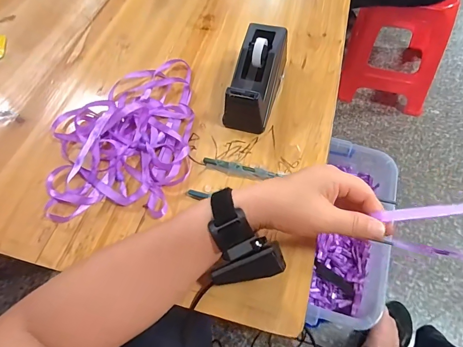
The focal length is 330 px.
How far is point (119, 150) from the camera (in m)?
0.43
